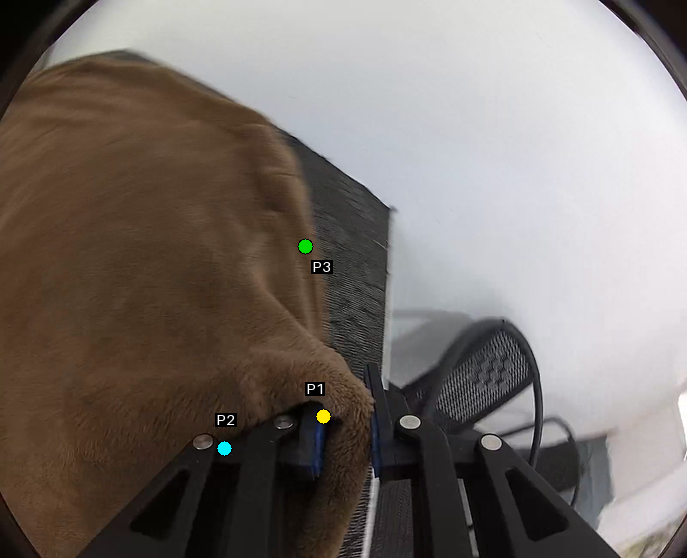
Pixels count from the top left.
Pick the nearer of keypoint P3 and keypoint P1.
Keypoint P1.
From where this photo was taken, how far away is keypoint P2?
6.6 centimeters.
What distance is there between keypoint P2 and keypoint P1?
3.5 centimeters.
